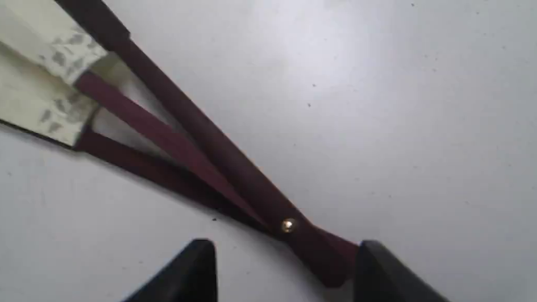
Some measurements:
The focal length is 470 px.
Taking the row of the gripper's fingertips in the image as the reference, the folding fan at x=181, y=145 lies above it.
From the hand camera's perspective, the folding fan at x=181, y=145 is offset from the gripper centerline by 0.9 centimetres up.
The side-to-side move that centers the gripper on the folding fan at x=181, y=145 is 4.3 centimetres left.
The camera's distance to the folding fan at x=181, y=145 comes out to 19.6 centimetres.
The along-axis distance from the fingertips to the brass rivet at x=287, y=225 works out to 6.0 centimetres.
